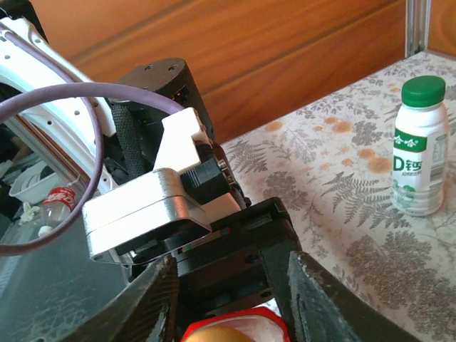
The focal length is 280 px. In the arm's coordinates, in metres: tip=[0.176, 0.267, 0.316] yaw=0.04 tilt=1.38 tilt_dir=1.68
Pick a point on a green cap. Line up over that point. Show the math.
Green cap: at (423, 92)
Spot straight below the gripper: (271, 323)
Gap right in the image ~ 0.183 m
Gap up in the image ~ 0.229 m
Image right, in the arm's axes = (cos(yaw), sin(yaw)) = (cos(0.04), sin(0.04)) = (0.999, 0.040)
Image up, in the arm's axes = (-sin(yaw), cos(yaw)) = (-0.040, 0.999)
Move = gap right * image right + gap up * image up = 0.183 * (0.999, 0.040) + 0.229 * (-0.040, 0.999) = (0.174, 0.236) m
Target = tip + move = (0.176, 0.267) + (0.174, 0.236) = (0.350, 0.503) m
Distance to move = sqrt(0.174**2 + 0.236**2) = 0.293 m
Lined up before the move (within 0.02 m)? 0.293 >= 0.02, so no
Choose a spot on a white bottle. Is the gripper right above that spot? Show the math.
White bottle: at (422, 132)
Spot straight below the gripper: (271, 323)
Gap right in the image ~ 0.180 m
Gap up in the image ~ 0.220 m
Image right, in the arm's axes = (cos(yaw), sin(yaw)) = (cos(0.04), sin(0.04)) = (0.999, 0.040)
Image up, in the arm's axes = (-sin(yaw), cos(yaw)) = (-0.040, 0.999)
Move = gap right * image right + gap up * image up = 0.180 * (0.999, 0.040) + 0.220 * (-0.040, 0.999) = (0.171, 0.227) m
Target = tip + move = (0.176, 0.267) + (0.171, 0.227) = (0.347, 0.494) m
Distance to move = sqrt(0.171**2 + 0.227**2) = 0.284 m
Lined up (within 0.02 m)? 0.284 >= 0.02, so no
